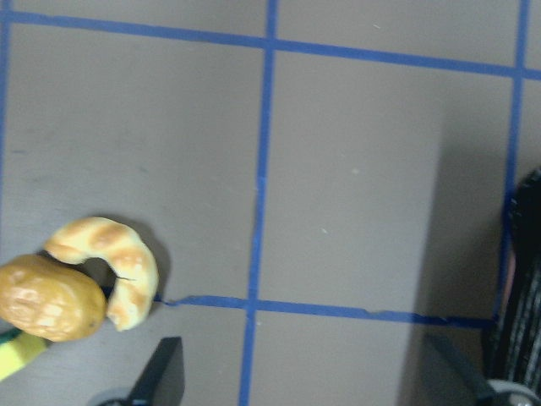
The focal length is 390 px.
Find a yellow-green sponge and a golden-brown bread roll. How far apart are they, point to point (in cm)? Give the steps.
Yellow-green sponge: at (21, 347), depth ≈ 32.3 cm
Golden-brown bread roll: at (90, 237), depth ≈ 33.5 cm
Difference across the image ≈ 10.4 cm
Depth difference = 33.5 - 32.3 = 1.2 cm
Total distance = √(difference across the image² + depth difference²) = √(10.4² + 1.2²) = 10.5 cm
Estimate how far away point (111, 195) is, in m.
0.355
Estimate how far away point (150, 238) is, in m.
0.358
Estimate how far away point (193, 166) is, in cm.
35.6
